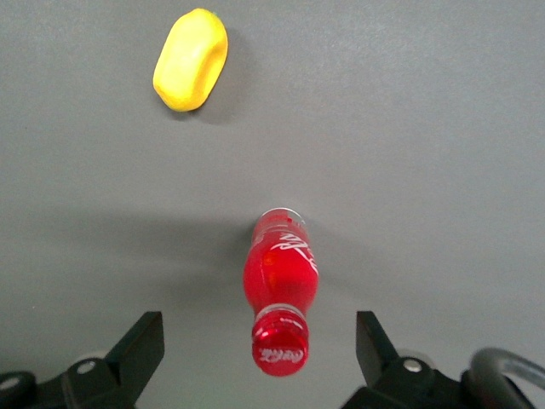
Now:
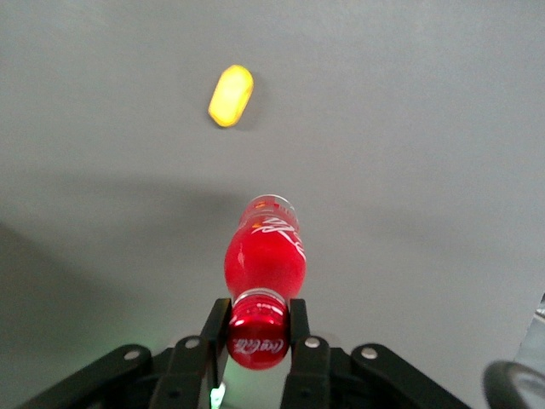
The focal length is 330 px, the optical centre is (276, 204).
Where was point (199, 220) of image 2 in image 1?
[142, 266]
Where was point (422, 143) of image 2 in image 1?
[499, 150]
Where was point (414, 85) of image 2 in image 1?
[487, 55]
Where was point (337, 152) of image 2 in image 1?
[364, 162]
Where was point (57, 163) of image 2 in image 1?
out of view
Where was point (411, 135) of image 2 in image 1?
[482, 137]
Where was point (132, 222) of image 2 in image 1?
[35, 268]
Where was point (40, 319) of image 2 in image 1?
out of view
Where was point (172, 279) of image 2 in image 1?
hidden
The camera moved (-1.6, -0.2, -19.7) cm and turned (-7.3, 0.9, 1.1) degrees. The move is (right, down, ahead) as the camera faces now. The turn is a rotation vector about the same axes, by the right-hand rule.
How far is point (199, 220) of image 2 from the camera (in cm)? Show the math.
Match in image 1: (142, 266)
Lens distortion: small
Corrected for the turn = (142, 266) rotated by (7.3, -0.9, -1.1) degrees = (139, 226)
Parallax in x = 139 - 199 = -60 px
Pixels from centre = 139 - 276 = -137 px
Depth = (focal length * move right - pixels from centre * move ahead) / parallax = (330 * (-1.6) - (-137) * (-19.7)) / (-60) = (-528 - 2698.9) / (-60) = -3226.9 / (-60) = 53.8 cm
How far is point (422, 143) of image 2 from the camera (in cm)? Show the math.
Match in image 1: (499, 150)
Lens distortion: small
Corrected for the turn = (499, 150) rotated by (7.3, -0.9, -1.1) degrees = (497, 102)
Parallax in x = 497 - 422 = 75 px
Pixels from centre = 497 - 276 = 221 px
Depth = (focal length * move right - pixels from centre * move ahead) / parallax = (330 * (-1.6) - 221 * (-19.7)) / 75 = (-528 - (-4353.7)) / 75 = 3825.7 / 75 = 51.0 cm
